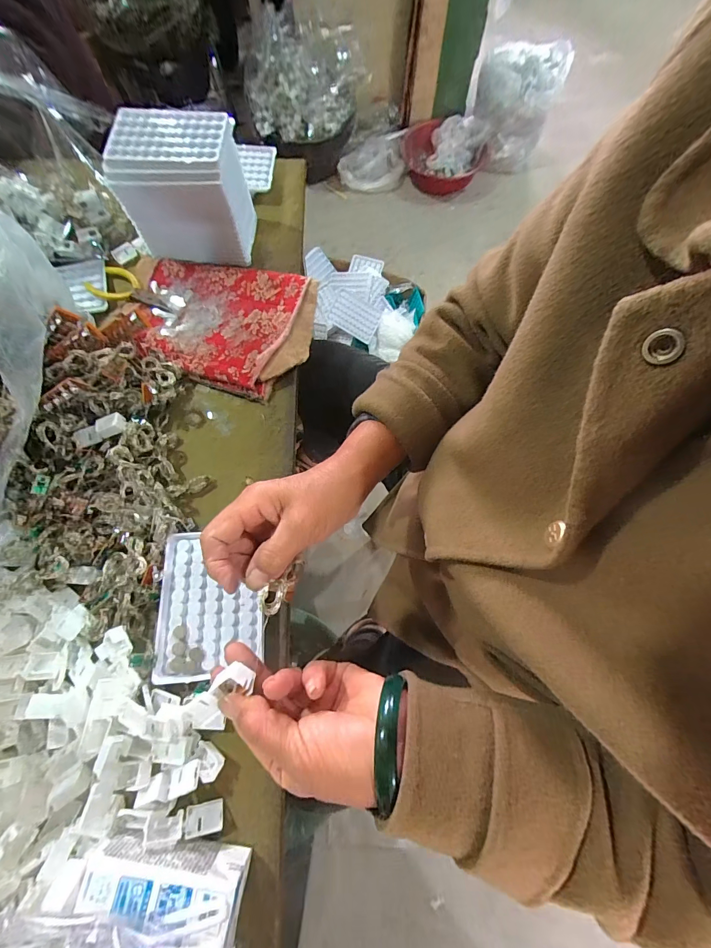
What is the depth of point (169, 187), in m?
0.39
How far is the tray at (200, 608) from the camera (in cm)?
33.5
